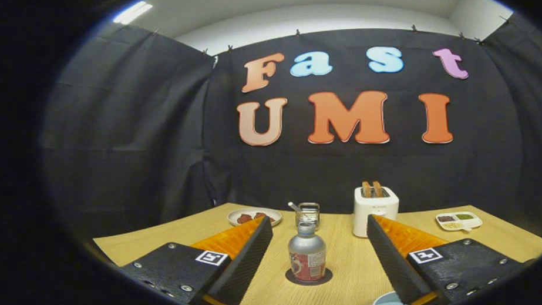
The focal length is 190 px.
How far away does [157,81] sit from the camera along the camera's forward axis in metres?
0.971

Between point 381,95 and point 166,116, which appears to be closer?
point 381,95

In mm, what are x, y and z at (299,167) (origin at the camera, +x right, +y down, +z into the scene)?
(152, 90, 1017)

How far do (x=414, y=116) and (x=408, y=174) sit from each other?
1.055 feet

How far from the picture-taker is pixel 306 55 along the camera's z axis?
0.988 m

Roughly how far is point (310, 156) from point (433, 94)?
744 millimetres

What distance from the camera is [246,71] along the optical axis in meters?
1.198

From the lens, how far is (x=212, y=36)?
1.537m

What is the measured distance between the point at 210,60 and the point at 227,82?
330 mm

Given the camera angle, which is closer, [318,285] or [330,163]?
[318,285]

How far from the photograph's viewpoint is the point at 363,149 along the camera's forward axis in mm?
839

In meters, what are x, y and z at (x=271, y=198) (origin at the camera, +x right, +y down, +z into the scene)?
(-0.004, 0.317, 1.127)

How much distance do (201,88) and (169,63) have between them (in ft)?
1.181

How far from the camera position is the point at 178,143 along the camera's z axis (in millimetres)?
1186

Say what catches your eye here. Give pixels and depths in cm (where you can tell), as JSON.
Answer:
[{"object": "white toaster", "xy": [376, 209], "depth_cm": 46.3}, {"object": "glass jar", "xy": [307, 214]}, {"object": "bottle", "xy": [307, 255], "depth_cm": 30.5}, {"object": "small white tray", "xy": [458, 221], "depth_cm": 38.2}, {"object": "coaster", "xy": [310, 282], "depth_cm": 32.3}, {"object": "desk", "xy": [344, 285], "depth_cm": 28.9}]

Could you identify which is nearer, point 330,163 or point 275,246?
point 275,246

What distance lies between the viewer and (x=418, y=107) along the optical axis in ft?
2.255

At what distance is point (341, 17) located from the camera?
98.5cm
